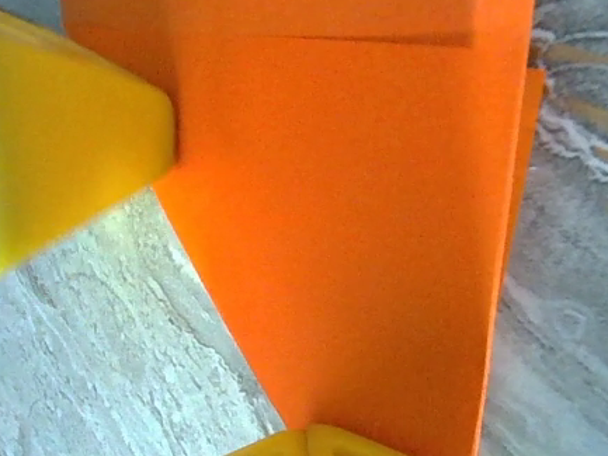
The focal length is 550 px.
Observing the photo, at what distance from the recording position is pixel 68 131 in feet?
0.25

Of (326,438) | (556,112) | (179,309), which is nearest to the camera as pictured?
(556,112)

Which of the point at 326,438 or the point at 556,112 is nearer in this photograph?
the point at 556,112

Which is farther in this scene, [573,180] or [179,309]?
[179,309]

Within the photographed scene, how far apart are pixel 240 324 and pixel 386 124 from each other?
1.83 inches

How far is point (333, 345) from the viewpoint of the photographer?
0.276ft

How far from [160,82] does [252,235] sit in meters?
0.03

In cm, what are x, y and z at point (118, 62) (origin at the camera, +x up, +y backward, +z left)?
(3.2, -10.6, 3.6)

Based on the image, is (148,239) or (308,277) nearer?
(308,277)

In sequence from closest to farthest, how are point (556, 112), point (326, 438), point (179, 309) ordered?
point (556, 112) < point (326, 438) < point (179, 309)

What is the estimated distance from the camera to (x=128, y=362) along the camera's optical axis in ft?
0.42

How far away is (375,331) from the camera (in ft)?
0.26

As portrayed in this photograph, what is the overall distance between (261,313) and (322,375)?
1.5 cm

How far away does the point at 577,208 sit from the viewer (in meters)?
0.06

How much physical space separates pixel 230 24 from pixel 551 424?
7.3cm

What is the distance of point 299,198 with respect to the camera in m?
0.08

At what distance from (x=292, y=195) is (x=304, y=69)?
0.061ft

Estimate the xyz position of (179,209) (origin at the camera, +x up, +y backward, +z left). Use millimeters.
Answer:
(3, -104, 24)

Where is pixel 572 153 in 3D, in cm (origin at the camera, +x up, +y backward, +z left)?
(0.8, -6.1, -3.0)

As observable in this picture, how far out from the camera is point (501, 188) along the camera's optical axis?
0.212 feet

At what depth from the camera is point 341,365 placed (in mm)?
84

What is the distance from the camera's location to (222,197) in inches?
3.73
